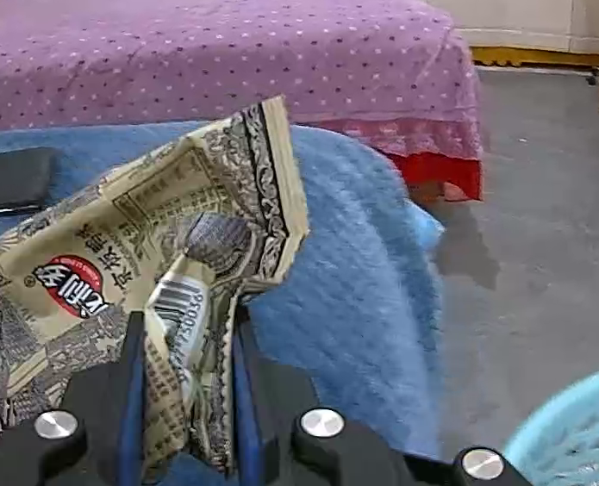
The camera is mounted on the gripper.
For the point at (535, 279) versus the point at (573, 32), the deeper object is the point at (573, 32).
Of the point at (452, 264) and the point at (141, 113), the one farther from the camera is the point at (452, 264).
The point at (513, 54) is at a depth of 2322 mm.
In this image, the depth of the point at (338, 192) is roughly 397 mm.
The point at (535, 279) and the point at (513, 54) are 1651 mm apart.
